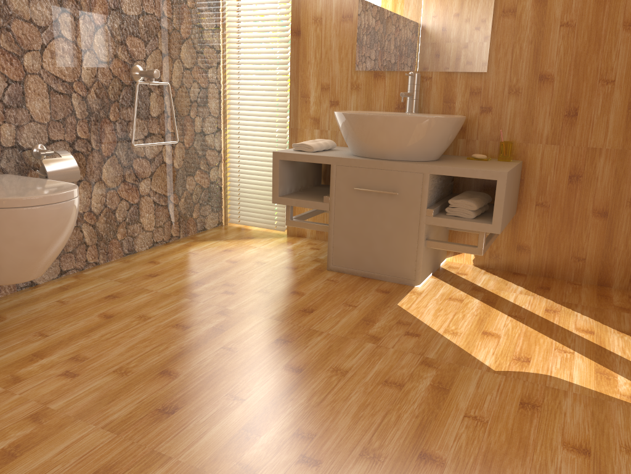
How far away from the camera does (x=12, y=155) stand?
2.20 meters

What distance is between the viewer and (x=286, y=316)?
2.17 metres

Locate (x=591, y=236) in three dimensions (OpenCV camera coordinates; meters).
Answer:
(1.33, 0.00, 2.62)

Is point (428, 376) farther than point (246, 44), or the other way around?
point (246, 44)

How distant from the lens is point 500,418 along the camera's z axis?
1528 millimetres

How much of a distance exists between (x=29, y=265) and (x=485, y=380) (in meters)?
1.58

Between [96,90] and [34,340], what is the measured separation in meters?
1.21

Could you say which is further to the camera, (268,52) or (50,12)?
(268,52)

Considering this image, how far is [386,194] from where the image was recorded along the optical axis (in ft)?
8.28

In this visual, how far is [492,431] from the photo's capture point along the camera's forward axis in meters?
1.46

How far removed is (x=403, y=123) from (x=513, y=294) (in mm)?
927

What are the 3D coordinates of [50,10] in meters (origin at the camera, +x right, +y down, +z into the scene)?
(-1.09, -0.93, 2.25)

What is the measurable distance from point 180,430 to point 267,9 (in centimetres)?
248

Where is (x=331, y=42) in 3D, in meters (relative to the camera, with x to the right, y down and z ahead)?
(0.09, -1.07, 3.01)

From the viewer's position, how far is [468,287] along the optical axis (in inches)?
101

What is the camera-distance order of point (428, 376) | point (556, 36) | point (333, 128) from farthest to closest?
point (333, 128) → point (556, 36) → point (428, 376)

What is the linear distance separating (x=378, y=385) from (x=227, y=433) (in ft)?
1.63

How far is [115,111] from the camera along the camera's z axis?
8.64ft

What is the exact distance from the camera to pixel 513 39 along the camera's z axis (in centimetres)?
260

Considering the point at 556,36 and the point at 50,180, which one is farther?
the point at 556,36

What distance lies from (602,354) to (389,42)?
1.82 m

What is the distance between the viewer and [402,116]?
7.85 ft

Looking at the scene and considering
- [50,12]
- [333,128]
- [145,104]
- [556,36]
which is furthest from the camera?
[333,128]
